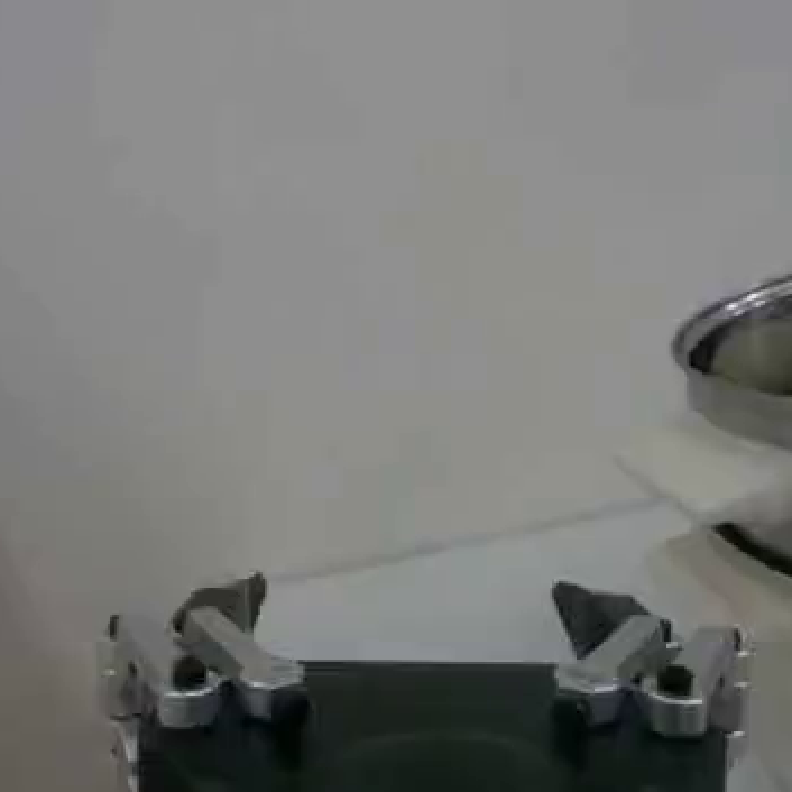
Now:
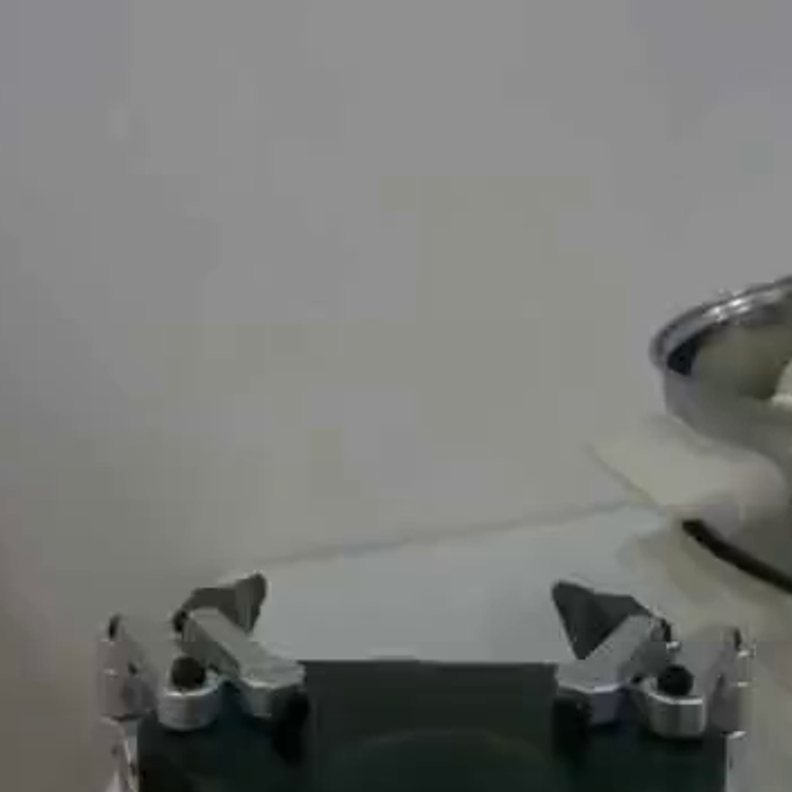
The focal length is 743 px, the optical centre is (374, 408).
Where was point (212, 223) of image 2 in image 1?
[222, 241]
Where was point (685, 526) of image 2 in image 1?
[718, 529]
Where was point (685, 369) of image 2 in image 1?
[706, 366]
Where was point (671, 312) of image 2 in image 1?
[689, 311]
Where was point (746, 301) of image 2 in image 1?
[762, 295]
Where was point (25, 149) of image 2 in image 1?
[35, 176]
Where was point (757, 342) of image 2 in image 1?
[775, 336]
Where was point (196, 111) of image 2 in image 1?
[202, 131]
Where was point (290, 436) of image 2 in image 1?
[309, 448]
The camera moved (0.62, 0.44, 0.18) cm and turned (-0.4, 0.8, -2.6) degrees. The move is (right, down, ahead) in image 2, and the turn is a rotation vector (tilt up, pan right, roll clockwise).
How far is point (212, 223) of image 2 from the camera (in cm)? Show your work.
In image 1: (222, 241)
Lens distortion: small
Corrected for the turn = (222, 241) rotated by (0.4, -0.8, 2.6) degrees = (219, 228)
Shift in x = 219 - 212 = 7 px, too small to triangulate
Depth by eye: about 62.1 cm
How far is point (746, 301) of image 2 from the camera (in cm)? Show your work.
In image 1: (762, 295)
Lens distortion: small
Corrected for the turn = (762, 295) rotated by (0.4, -0.8, 2.6) degrees = (754, 308)
Shift in x = 754 - 746 = 8 px, too small to triangulate
Depth by eye: about 41.1 cm
